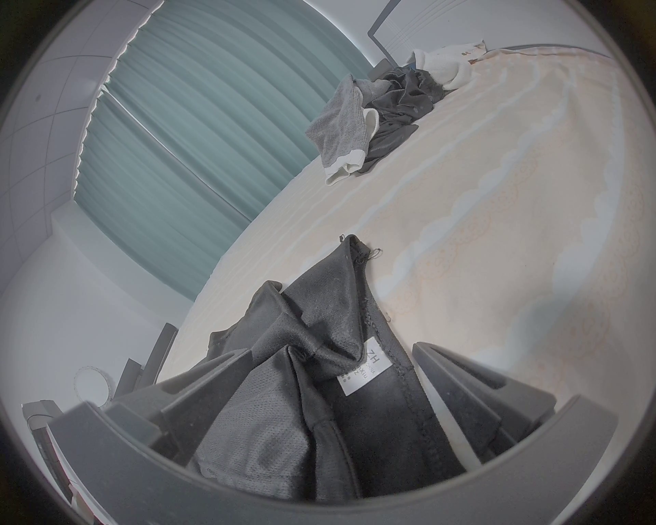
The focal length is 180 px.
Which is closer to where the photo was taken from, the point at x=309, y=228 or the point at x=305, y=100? point at x=309, y=228
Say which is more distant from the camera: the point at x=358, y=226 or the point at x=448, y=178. point at x=358, y=226
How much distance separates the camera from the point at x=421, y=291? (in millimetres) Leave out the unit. 88
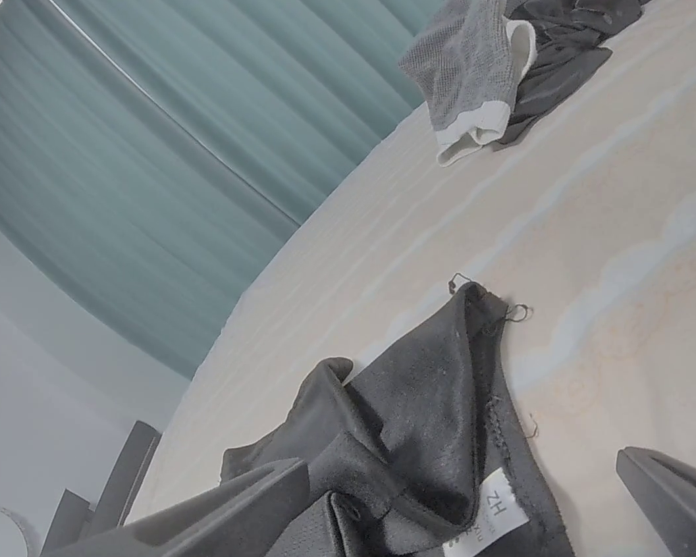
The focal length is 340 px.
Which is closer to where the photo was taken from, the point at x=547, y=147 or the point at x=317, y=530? point at x=317, y=530
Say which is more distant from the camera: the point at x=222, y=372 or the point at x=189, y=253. point at x=189, y=253
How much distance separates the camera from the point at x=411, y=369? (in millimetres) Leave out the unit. 136
